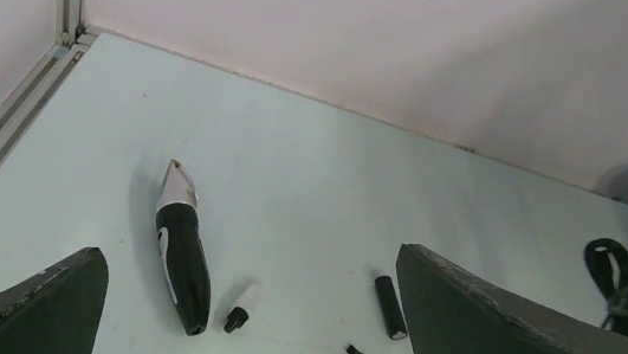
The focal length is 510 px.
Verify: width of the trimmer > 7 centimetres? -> No.
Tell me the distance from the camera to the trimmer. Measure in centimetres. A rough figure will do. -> 46 centimetres.
